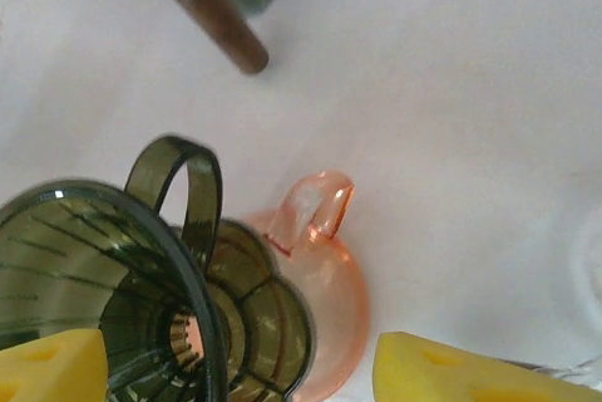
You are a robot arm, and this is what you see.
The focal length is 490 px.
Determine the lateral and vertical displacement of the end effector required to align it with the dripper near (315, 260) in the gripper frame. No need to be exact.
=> Move 4 centimetres right and 8 centimetres down.
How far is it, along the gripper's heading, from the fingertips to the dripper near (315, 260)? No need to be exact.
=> 15 centimetres along the approach axis.
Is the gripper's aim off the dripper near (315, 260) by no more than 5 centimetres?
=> no
